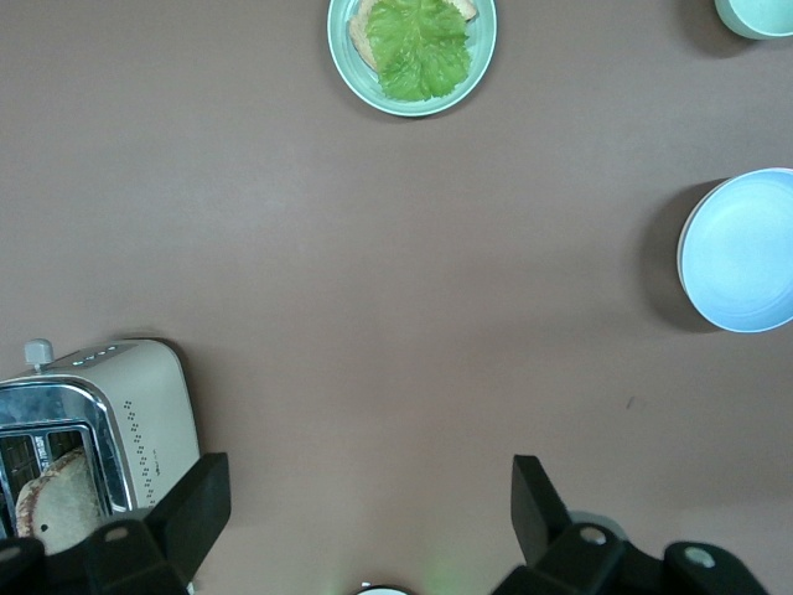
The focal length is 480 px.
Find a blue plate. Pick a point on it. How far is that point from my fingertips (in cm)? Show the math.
Where the fingertips would meet: pixel (370, 484), depth ~ 16.4 cm
Blue plate: pixel (736, 238), depth ~ 60.8 cm
Forward = object depth - fingertip depth = 60.8 - 16.4 = 44.4 cm
Right of the fingertips ~ 44.0 cm
Down from the fingertips ~ -14.4 cm
Distance = sqrt(forward**2 + right**2 + down**2) = sqrt(44.4**2 + 44.0**2 + (-14.4)**2) = 64.1 cm
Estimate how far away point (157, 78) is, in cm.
59.0
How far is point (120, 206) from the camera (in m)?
0.617
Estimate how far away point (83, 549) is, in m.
0.102
